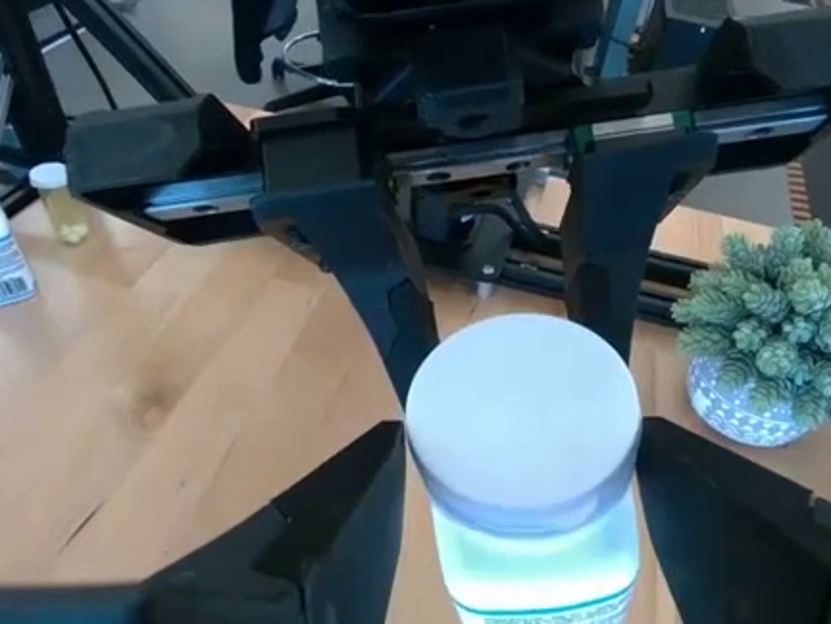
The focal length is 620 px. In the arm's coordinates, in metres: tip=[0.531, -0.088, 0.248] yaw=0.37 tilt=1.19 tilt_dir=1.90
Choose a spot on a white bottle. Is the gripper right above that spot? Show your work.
White bottle: pixel (524, 411)
Spot straight below the gripper: (532, 454)
Offset right in the image ≈ -0.004 m
Offset up in the image ≈ -0.001 m
Image right, in the arm's axes = (cos(yaw), sin(yaw)) = (cos(0.37), sin(0.37)) = (0.932, 0.362)
Image up, in the arm's axes = (-sin(yaw), cos(yaw)) = (-0.362, 0.932)
Move = offset right * image right + offset up * image up = -0.004 * (0.932, 0.362) + (-0.001) * (-0.362, 0.932) = (-0.003, -0.002) m
New position = tip + move = (0.531, -0.088) + (-0.003, -0.002) = (0.528, -0.090) m
Length of the move = sqrt((-0.003)^2 + (-0.002)^2) = 0.004 m
Lined up (within 0.02 m)? 0.004 < 0.02, so yes
